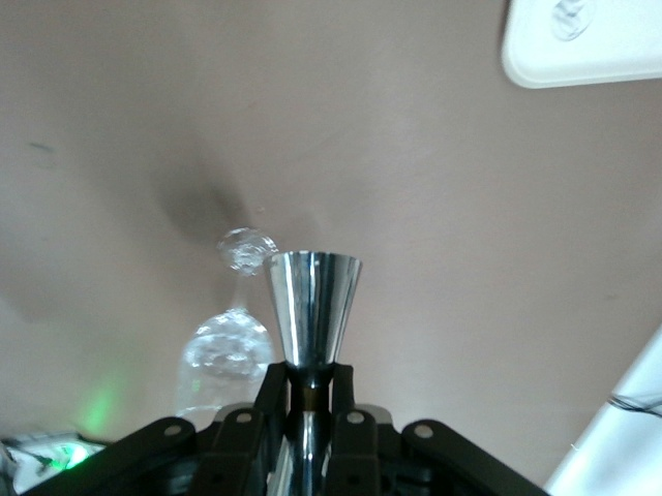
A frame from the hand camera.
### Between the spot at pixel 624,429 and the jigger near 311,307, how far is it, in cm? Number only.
91.1

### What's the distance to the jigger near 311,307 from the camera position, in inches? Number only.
6.0

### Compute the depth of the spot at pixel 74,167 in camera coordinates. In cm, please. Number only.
37.0

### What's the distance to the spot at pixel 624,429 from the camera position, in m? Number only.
0.779

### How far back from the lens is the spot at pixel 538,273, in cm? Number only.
47.4

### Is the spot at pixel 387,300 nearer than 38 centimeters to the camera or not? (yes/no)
No

